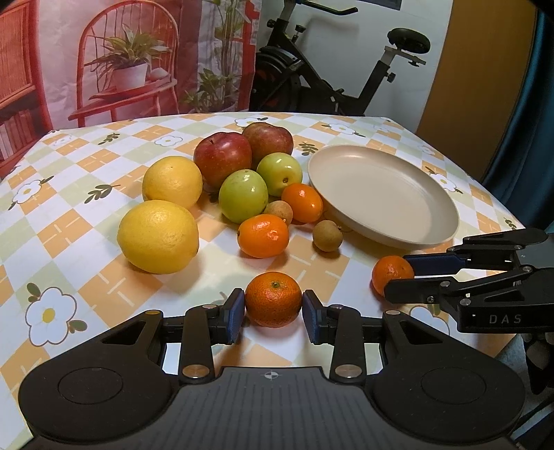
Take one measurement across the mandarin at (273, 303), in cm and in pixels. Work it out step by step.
True span ≈ 3.4 cm
Edge pixels: (273, 271), (273, 327)
Span in the image = 327 - 271 = 56 px
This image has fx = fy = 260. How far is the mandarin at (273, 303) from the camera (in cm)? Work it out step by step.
Depth = focal length * true span / span in the image = 260 * 3.4 / 56 = 15.8 cm
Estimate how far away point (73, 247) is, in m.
0.195
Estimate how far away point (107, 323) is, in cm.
15.3
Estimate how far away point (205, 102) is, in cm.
105.7
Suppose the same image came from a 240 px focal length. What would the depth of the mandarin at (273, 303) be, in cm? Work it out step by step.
Depth = focal length * true span / span in the image = 240 * 3.4 / 56 = 14.6 cm
